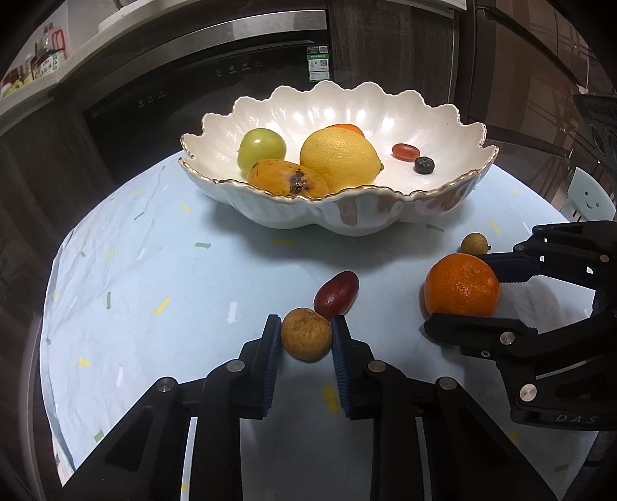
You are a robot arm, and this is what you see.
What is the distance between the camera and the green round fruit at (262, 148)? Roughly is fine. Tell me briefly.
Its depth is about 19 cm.

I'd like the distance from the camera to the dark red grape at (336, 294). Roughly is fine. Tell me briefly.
About 13 cm from the camera.

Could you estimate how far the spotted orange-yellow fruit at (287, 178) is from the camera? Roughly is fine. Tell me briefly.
Maybe 13 cm.

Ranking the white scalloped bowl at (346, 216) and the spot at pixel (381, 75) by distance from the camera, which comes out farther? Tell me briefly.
That's the spot at pixel (381, 75).

